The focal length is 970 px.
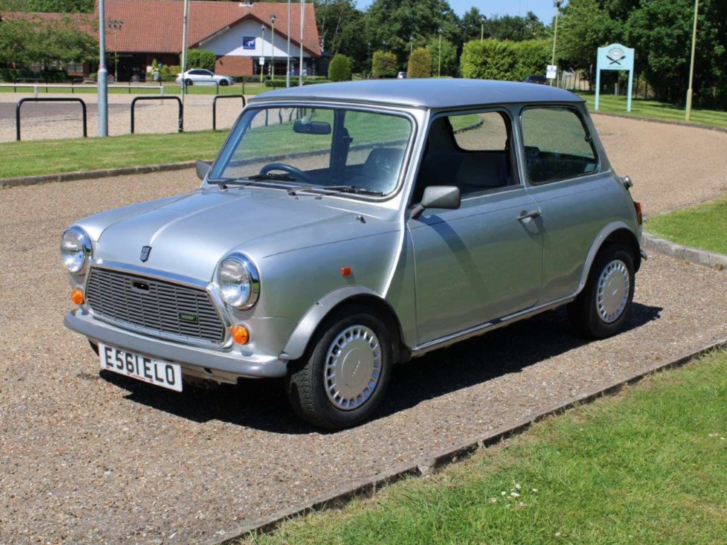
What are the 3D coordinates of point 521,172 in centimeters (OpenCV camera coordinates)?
(104, -66, 637)

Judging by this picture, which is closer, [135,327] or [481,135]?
[135,327]

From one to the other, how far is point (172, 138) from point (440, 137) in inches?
604

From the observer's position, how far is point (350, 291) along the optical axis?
5035 millimetres

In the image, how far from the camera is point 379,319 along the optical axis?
17.2ft

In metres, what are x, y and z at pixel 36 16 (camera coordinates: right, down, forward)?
(-25.71, -20.09, 75.96)

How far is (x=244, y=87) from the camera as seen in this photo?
69582mm

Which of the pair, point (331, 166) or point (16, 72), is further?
point (16, 72)

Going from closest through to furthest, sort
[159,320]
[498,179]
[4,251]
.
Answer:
[159,320] < [498,179] < [4,251]

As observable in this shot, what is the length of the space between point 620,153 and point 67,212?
44.9 ft

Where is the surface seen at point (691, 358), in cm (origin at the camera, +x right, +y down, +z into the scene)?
(221, 58, 652)

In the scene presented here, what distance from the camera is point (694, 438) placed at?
502 cm

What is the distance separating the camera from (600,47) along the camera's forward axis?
4831 centimetres

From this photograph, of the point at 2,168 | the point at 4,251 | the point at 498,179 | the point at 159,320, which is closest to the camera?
the point at 159,320

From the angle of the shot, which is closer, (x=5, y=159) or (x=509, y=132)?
(x=509, y=132)

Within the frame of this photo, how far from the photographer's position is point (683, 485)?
4.45 metres

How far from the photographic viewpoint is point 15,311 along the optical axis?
752cm

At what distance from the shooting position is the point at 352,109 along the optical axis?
19.3ft

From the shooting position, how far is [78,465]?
4.73 meters

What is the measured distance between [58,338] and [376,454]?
3.00m

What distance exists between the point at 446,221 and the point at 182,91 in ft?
101

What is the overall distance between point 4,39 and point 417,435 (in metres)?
71.6

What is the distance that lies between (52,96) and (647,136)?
29.2 m
